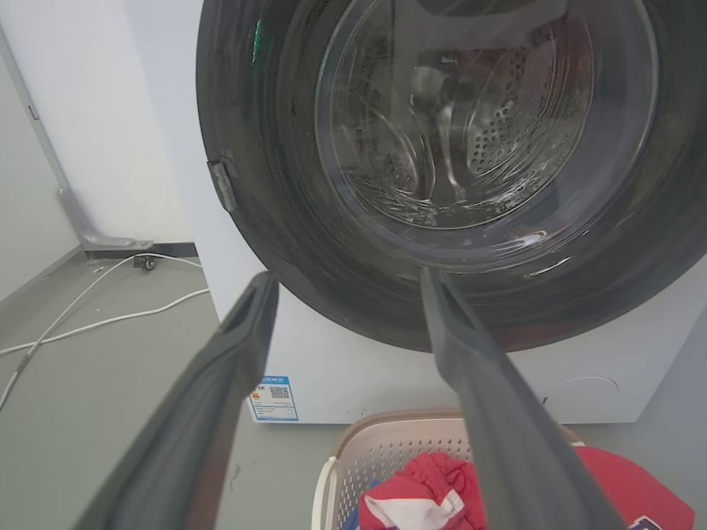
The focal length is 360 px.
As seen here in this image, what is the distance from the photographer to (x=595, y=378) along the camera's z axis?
0.489 metres

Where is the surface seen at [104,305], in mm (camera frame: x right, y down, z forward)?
(-658, 108, 966)

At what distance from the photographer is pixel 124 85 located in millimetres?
875

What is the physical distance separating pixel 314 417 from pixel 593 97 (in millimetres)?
553

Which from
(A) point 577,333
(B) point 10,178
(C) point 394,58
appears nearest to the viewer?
(C) point 394,58

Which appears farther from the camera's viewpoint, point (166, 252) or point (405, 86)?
point (166, 252)

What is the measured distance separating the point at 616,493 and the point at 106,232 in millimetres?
1312

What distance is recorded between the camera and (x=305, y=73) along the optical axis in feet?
1.021

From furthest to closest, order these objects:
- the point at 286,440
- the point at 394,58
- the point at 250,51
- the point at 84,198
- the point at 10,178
1. the point at 84,198
2. the point at 10,178
3. the point at 286,440
4. the point at 394,58
5. the point at 250,51

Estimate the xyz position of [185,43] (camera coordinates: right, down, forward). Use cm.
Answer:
(-14.2, -18.8, 29.9)

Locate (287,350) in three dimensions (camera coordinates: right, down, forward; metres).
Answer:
(-0.089, 0.115, 0.493)

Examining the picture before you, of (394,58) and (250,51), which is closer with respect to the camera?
(250,51)

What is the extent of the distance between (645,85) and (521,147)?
117 mm

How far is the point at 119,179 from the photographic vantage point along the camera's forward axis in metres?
1.015

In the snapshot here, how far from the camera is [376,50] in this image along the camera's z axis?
1.052 feet

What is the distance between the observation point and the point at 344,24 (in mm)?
298

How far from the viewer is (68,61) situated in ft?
2.796

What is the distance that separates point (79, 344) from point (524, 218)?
3.188 feet

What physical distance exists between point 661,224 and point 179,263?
1.149 meters

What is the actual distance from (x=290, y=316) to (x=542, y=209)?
12.81 inches

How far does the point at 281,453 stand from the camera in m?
0.582

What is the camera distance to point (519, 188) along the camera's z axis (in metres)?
0.399
